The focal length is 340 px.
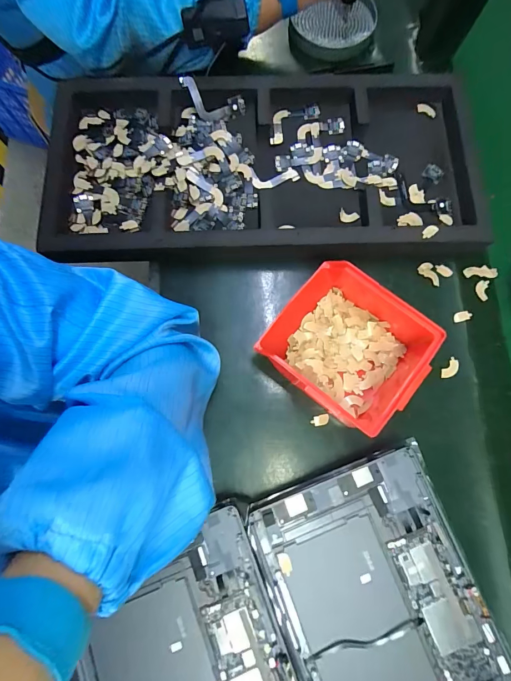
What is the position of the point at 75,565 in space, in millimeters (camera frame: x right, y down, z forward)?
(-70, 87, 132)

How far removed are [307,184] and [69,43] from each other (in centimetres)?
31.0

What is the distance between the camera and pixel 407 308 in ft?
1.03

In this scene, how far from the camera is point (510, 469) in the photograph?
13.36 inches

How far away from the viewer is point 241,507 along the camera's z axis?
1.031 ft

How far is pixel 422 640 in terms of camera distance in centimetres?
29.6

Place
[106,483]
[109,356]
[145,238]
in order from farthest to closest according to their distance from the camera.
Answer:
[145,238]
[109,356]
[106,483]

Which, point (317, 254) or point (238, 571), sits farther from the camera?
point (317, 254)

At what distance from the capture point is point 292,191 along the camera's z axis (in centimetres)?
40.4

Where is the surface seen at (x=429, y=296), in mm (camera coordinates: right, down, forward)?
(197, -50, 388)

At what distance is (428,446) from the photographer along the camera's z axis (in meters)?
0.35

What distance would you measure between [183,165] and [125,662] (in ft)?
1.61

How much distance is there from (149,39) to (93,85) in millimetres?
85

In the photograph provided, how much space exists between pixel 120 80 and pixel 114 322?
352mm

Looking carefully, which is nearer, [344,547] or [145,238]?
[344,547]

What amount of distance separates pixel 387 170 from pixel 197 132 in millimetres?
233

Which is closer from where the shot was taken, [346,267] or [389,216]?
[346,267]

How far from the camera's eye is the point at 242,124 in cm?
42.6

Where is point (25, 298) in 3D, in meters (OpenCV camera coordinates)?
(-0.146, -0.027, 0.216)

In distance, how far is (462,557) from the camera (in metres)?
0.31

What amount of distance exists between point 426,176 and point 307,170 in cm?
14.0

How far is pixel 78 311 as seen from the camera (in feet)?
0.79

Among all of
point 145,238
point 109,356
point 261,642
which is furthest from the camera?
point 145,238
